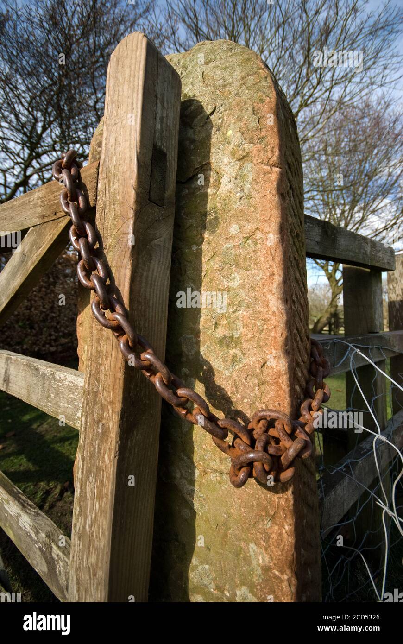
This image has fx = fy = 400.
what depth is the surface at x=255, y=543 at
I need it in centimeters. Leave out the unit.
56.9
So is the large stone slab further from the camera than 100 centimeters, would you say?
No
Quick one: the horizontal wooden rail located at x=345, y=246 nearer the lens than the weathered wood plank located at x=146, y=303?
No
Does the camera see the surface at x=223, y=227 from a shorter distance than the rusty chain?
No
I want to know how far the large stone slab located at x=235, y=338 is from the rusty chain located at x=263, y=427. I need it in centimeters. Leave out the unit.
13.9
